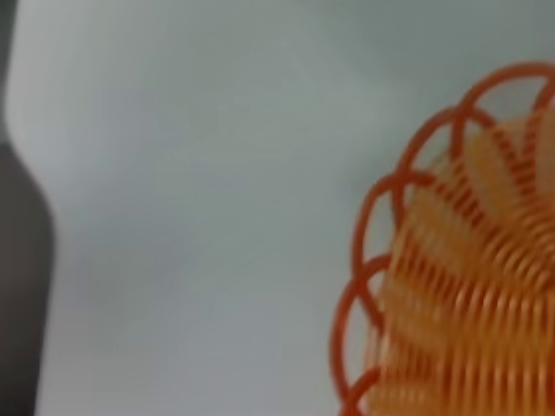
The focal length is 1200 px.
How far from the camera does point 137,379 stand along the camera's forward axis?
357 millimetres

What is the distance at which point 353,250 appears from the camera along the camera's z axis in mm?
309

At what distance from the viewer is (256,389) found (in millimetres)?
346

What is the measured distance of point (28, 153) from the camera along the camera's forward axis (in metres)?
0.407

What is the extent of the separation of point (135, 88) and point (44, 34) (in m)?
0.044

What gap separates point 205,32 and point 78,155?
60 mm

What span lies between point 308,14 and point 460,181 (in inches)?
4.17

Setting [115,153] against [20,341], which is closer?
[115,153]

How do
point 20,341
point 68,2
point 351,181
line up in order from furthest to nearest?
1. point 20,341
2. point 68,2
3. point 351,181

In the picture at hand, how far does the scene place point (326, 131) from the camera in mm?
384

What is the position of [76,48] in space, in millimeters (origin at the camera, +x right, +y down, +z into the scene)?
(-68, -55, 425)

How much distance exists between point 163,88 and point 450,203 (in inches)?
4.82

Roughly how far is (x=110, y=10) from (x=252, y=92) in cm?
6.7

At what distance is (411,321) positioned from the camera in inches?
12.47

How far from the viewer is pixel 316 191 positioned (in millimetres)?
374

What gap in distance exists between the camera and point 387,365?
30.5 cm

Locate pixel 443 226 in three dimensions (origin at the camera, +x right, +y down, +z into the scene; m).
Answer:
(0.045, 0.005, 0.329)

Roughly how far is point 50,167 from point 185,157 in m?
0.045

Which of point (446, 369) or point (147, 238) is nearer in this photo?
point (446, 369)

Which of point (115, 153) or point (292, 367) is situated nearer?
point (292, 367)

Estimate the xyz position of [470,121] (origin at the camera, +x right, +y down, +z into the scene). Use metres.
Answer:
(0.055, -0.025, 0.342)

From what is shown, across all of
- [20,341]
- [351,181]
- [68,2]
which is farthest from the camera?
[20,341]

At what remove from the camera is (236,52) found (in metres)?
0.409
